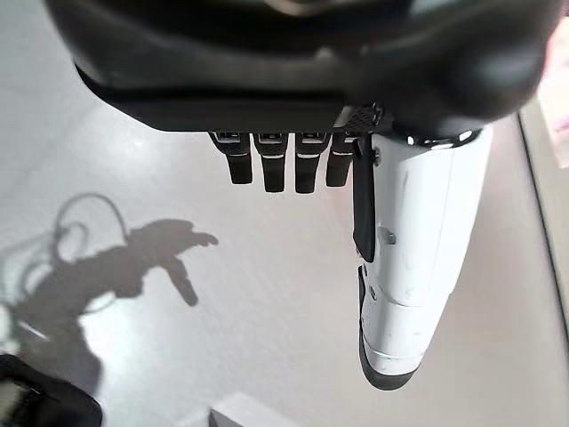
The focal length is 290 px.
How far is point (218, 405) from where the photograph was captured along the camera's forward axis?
0.50m

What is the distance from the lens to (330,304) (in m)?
0.68

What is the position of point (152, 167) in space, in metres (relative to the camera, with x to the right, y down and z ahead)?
(-0.270, -0.082, 0.554)

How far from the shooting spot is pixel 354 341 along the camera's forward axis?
2.223 ft

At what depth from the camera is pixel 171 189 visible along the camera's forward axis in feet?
1.85

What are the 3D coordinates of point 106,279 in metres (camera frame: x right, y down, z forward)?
(-0.305, 0.114, 0.470)

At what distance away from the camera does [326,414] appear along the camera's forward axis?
0.59 metres

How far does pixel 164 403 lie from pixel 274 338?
0.709ft

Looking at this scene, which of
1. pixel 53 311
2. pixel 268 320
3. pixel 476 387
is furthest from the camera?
pixel 476 387

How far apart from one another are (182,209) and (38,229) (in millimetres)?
217

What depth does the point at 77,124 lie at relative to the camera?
506 millimetres

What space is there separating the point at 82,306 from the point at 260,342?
313 millimetres

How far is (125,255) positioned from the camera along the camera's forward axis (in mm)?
492

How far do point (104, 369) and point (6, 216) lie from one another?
0.895 feet

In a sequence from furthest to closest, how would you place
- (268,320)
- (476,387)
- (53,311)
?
(476,387)
(268,320)
(53,311)

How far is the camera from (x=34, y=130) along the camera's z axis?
1.543ft

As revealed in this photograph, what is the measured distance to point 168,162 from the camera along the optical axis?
1.879ft

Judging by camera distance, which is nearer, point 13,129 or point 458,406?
point 13,129

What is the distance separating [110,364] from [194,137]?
1.432 feet

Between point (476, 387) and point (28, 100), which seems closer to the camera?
point (28, 100)

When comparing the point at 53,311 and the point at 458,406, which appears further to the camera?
the point at 458,406

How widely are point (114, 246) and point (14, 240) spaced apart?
0.13 metres

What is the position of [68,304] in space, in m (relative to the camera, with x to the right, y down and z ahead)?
(-0.342, 0.144, 0.436)
